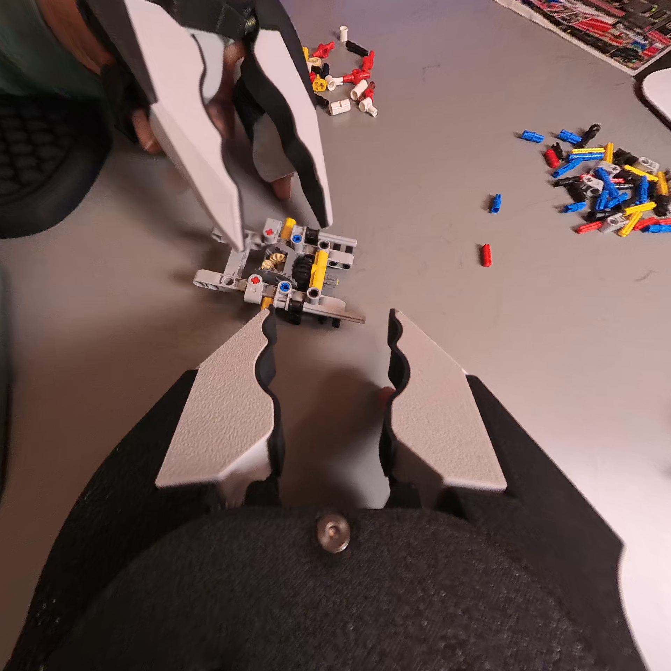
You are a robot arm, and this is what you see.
Query: Could you check which is nearer to the camera, pixel (109, 29) or pixel (141, 322)?
Result: Pixel (109, 29)
Query: Could you check which is nearer to the camera, pixel (11, 360) or pixel (414, 74)?
Result: Pixel (11, 360)
Query: So how far away from us is pixel (514, 350) in this picture?
Result: 16.5 cm
Query: camera to pixel (352, 261) distance pls
Result: 17.2 cm
Query: what is distance of pixel (110, 69) to the camera
Result: 13.2 cm
